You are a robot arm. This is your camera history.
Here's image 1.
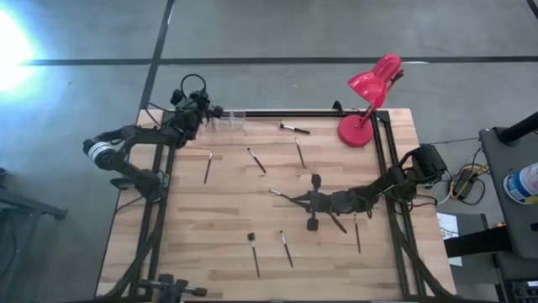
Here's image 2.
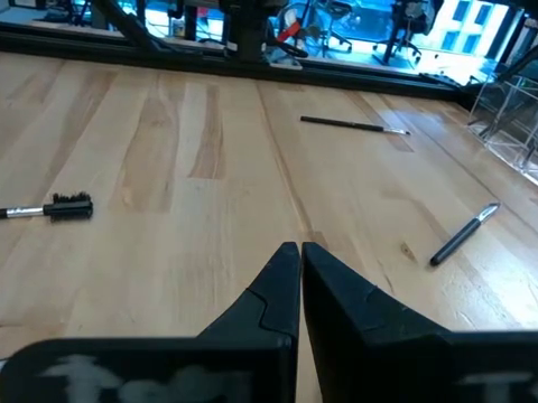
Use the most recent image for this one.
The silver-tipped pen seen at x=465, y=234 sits 29 cm from the camera.
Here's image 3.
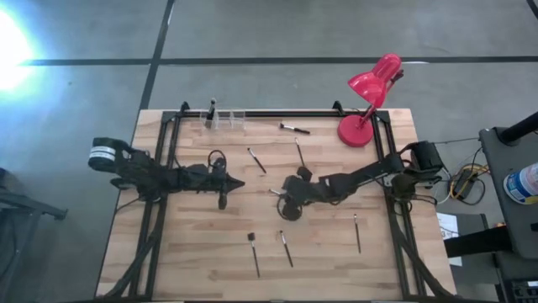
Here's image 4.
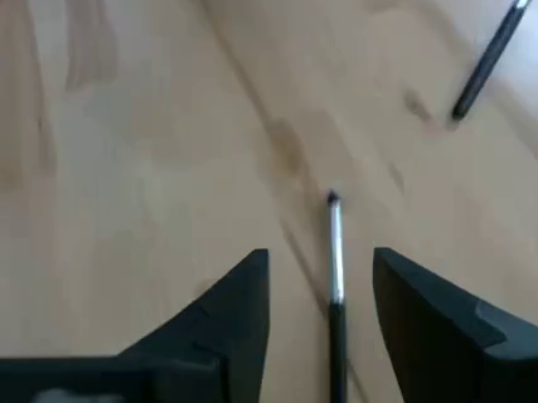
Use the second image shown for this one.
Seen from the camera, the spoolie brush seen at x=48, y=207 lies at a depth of 24 cm.
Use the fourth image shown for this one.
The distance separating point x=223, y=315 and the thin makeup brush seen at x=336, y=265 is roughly 10 cm.
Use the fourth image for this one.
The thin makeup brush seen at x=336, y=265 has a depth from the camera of 16 cm.
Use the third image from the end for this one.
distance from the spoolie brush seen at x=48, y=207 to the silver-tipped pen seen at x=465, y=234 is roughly 31 cm
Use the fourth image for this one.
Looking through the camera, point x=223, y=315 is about 7 cm away.
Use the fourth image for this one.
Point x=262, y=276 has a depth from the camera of 9 cm.
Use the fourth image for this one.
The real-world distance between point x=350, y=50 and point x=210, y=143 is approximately 9 cm.
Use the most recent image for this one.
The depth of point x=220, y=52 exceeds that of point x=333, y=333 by 7 cm.
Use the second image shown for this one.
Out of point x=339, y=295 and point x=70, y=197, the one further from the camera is point x=70, y=197.
